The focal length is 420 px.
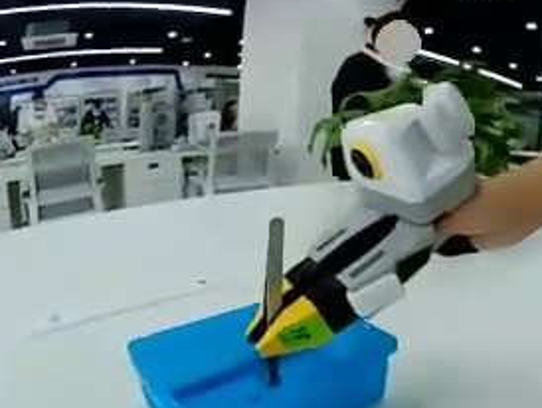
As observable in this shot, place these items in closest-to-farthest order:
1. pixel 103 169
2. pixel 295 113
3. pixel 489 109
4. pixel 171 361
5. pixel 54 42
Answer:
pixel 171 361, pixel 489 109, pixel 103 169, pixel 295 113, pixel 54 42

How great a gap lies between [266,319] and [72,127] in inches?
242.44

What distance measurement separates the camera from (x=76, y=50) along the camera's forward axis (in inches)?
210.50

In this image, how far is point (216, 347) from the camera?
1.058 ft

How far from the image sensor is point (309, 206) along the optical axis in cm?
101.2

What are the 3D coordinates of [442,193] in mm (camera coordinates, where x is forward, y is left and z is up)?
(237, -102, 8)

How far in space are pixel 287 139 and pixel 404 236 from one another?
3.168 meters

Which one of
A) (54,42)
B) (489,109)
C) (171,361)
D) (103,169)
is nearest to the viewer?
(171,361)

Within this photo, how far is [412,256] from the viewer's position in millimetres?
240

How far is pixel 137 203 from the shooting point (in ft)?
8.648

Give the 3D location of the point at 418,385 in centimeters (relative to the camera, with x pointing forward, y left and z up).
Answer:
(29.7, -11.5, -14.5)

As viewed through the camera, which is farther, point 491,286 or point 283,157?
point 283,157

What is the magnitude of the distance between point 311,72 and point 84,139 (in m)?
1.820

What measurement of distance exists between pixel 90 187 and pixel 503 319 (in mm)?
2433

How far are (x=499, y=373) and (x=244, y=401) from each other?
8.67 inches

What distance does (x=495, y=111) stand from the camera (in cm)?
66.7

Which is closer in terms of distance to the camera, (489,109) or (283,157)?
(489,109)

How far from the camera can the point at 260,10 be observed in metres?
3.651

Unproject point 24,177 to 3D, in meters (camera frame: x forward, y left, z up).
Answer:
(2.244, 1.529, 0.222)

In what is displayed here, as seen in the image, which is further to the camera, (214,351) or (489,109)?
(489,109)

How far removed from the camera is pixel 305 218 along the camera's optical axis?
0.884 metres

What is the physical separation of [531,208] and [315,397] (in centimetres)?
19.3

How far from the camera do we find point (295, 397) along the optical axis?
23.1 cm
